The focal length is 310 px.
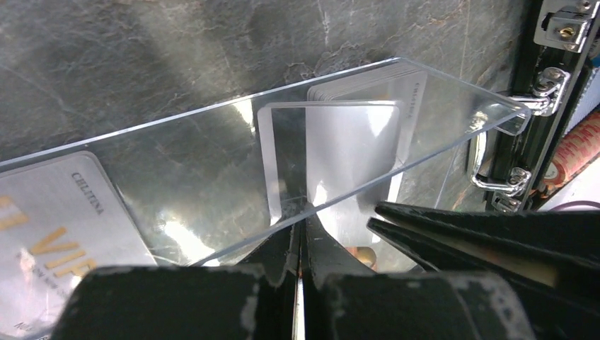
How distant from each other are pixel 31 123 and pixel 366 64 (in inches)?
4.84

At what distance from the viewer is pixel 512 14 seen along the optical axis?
17.5 centimetres

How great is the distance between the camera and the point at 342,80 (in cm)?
13.5

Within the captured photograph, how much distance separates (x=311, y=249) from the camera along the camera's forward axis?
88 mm

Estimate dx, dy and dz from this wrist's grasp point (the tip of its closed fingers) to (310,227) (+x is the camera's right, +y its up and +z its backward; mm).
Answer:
(4, -1, 41)

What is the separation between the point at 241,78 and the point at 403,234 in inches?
3.43

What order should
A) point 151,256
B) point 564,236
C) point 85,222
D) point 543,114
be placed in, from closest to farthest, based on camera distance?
point 564,236 < point 85,222 < point 151,256 < point 543,114

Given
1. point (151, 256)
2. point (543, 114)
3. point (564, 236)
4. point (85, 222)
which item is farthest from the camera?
point (543, 114)

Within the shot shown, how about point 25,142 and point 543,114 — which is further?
point 543,114

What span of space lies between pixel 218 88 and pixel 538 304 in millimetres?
119

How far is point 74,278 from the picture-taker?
0.12 metres

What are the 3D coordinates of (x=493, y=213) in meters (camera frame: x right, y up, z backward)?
(0.067, -0.015, -0.108)

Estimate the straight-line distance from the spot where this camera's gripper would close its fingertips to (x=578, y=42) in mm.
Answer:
165

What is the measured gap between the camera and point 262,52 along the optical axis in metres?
0.11

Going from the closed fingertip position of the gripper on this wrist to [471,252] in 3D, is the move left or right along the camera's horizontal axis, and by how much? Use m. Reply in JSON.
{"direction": "right", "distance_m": 0.060}

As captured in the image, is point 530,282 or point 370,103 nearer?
point 530,282

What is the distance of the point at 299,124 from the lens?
0.432 feet

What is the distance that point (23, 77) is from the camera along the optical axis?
0.263 feet

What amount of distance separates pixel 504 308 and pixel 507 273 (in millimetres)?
80

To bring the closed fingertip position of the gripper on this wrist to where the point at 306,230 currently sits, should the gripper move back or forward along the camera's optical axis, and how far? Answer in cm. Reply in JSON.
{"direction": "back", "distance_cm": 4.4}

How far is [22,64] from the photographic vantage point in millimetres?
79

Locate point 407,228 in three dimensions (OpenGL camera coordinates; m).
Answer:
(0.042, -0.024, -0.127)

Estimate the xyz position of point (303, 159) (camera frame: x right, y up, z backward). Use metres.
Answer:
(-0.001, 0.005, -0.139)

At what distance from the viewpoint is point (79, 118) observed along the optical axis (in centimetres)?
9.2

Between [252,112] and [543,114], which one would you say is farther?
[543,114]

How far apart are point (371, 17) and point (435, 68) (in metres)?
0.06

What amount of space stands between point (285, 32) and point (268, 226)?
98 mm
